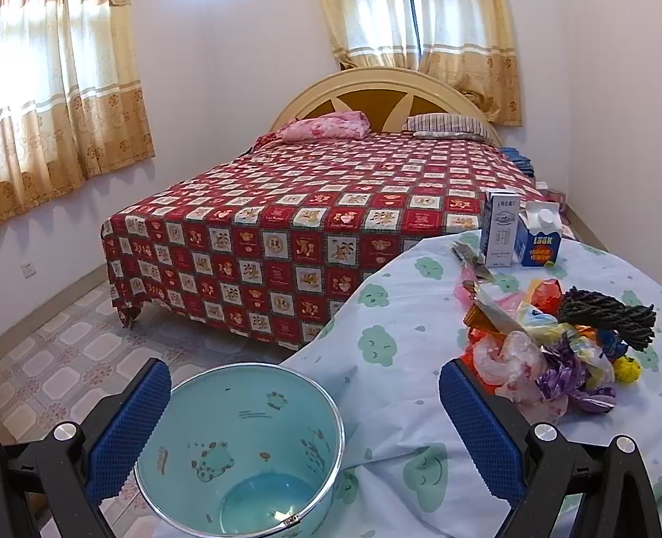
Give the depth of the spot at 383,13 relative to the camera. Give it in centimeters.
212.1 cm.
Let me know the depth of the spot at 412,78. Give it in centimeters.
229.5 cm.
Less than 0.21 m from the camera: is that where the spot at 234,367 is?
Nope.
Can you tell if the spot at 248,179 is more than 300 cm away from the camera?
Nope.
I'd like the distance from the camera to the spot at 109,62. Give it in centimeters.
163.9 cm.
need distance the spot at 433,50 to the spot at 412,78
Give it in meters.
0.317 m.
